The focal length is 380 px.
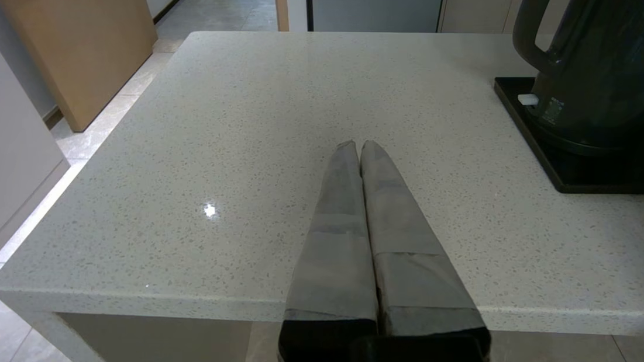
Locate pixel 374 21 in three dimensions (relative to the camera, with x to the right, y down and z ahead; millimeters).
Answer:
(268, -818, 1916)

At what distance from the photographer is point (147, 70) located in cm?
272.2

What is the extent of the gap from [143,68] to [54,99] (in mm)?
838

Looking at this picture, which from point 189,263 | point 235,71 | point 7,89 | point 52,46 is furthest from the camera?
point 52,46

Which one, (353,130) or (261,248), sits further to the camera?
(353,130)

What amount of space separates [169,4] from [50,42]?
2086 mm

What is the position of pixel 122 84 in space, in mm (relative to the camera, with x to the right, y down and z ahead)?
(-1348, -655, 2529)

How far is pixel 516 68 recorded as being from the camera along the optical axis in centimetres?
65.1

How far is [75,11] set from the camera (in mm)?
2025

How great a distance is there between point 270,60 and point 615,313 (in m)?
0.606

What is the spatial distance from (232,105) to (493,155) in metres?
0.375

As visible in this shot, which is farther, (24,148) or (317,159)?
(24,148)

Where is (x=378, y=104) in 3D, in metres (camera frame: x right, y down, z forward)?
(0.085, -0.115, 0.568)

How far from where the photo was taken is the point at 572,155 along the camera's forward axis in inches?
18.03

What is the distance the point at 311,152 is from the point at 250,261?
17.5 centimetres

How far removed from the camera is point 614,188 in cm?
41.9

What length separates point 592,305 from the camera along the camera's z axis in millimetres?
326

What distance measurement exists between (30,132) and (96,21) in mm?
940

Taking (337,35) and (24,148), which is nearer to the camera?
(337,35)

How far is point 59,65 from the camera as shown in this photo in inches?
75.40

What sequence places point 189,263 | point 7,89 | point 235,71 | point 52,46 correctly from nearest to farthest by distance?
1. point 189,263
2. point 235,71
3. point 7,89
4. point 52,46

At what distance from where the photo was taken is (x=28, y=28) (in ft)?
5.585

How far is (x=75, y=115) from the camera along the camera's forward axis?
6.767 feet
